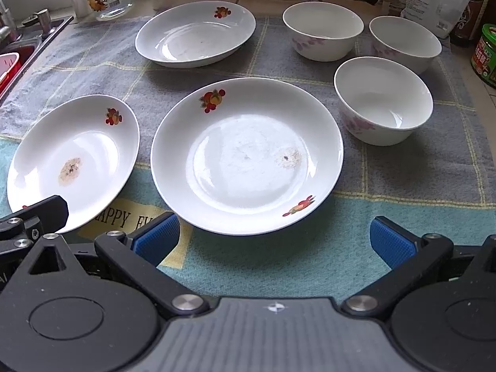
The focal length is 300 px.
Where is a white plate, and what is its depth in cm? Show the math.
Position in the image: (253, 164)
Opposite edges: (151, 156), (343, 156)
Span in the image = 343 − 151 = 192 px
True span ≈ 18.1 cm
Distance = focal length × true span ÷ span in the image = 300 × 18.1 ÷ 192 = 28.3 cm
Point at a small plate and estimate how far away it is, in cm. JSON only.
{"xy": [194, 34], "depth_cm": 43.7}
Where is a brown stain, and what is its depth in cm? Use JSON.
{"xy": [70, 170], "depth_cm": 28.0}
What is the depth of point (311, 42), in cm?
35.7
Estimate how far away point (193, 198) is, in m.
0.26
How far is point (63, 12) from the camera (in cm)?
55.7
